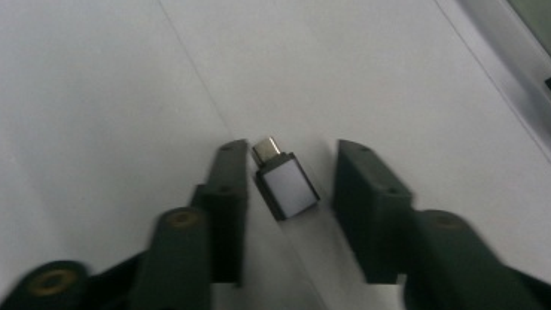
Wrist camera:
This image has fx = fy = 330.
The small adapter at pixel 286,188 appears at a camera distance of 11 centimetres.
